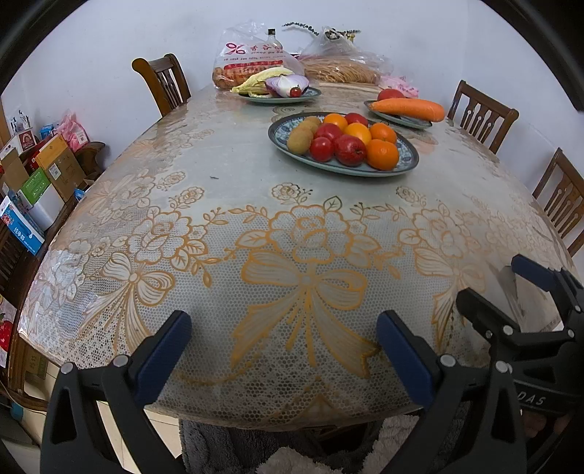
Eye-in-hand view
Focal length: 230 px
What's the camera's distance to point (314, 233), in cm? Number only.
15
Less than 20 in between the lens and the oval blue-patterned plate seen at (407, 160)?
yes
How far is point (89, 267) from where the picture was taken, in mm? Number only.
136
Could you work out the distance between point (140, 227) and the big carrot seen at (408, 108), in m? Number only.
0.44
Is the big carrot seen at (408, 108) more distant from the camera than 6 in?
yes
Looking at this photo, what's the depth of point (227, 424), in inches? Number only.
3
